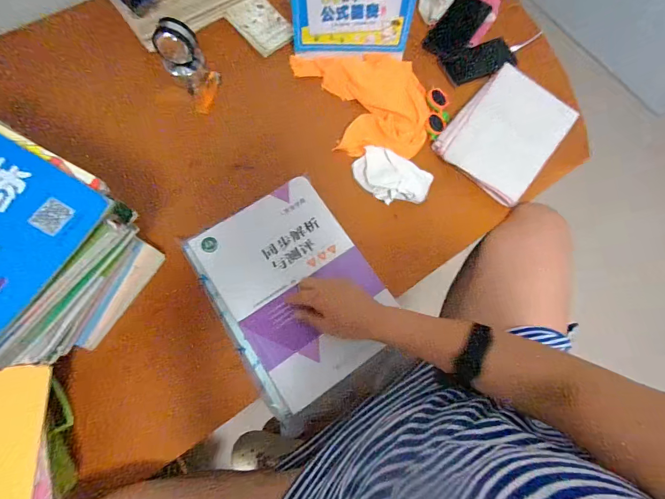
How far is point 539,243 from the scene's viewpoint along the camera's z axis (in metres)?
0.531

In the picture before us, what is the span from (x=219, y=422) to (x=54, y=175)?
1.414 ft

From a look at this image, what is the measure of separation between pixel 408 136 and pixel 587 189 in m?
0.291

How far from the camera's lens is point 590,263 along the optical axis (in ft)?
1.546

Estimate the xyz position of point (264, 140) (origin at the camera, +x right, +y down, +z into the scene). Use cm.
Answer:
(-12.4, -19.9, 60.7)

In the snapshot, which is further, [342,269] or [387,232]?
[387,232]

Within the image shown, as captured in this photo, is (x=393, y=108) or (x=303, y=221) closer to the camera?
(x=303, y=221)

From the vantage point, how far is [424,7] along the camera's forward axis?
0.678 metres

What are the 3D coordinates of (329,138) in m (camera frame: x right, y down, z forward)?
(-0.005, -0.204, 0.615)

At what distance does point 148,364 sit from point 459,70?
0.764 metres

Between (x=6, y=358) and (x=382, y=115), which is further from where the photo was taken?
(x=382, y=115)

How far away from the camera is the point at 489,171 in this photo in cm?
58.1

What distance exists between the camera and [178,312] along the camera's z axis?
0.558 m

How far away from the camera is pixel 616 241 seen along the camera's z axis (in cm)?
44.1

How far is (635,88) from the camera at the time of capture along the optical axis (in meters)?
0.619

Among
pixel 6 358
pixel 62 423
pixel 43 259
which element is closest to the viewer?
pixel 43 259

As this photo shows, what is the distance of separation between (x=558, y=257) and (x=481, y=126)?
0.256 meters

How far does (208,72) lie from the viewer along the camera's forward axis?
615 mm

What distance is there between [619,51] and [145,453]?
106.2 centimetres

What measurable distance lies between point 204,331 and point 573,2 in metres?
0.947

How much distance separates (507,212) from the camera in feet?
1.905

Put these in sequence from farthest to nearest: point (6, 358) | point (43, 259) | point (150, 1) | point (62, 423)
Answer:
point (150, 1), point (62, 423), point (6, 358), point (43, 259)

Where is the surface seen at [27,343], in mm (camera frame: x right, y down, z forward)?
(-316, 97, 345)
